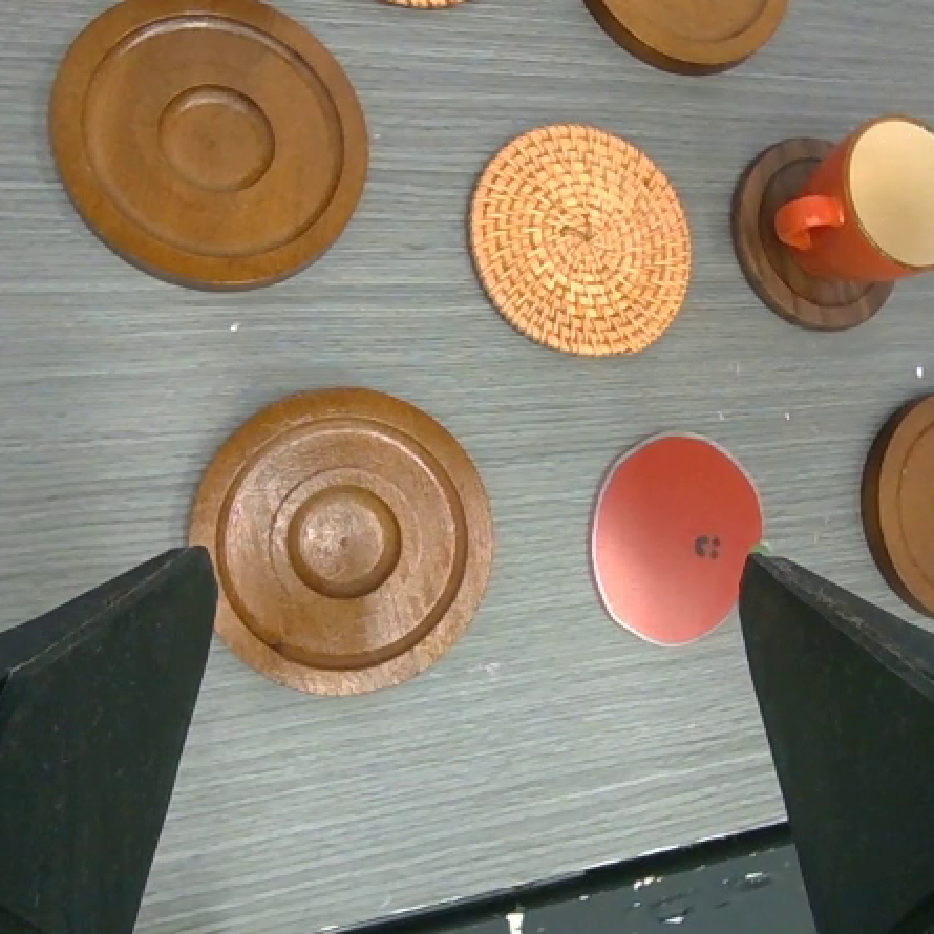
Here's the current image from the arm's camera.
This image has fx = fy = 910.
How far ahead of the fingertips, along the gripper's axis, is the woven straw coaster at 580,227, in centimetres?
22.7 cm.

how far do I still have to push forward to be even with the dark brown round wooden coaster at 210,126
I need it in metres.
0.218 m.

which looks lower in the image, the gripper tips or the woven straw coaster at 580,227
The gripper tips.

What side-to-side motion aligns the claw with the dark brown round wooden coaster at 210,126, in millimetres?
Left: 97 mm.

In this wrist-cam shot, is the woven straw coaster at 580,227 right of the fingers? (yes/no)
Yes.

